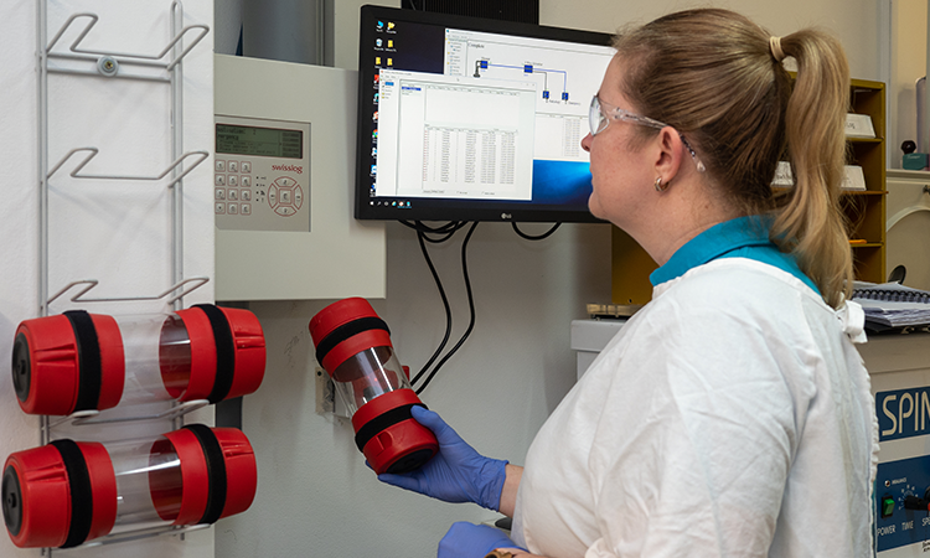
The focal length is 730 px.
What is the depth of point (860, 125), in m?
2.090
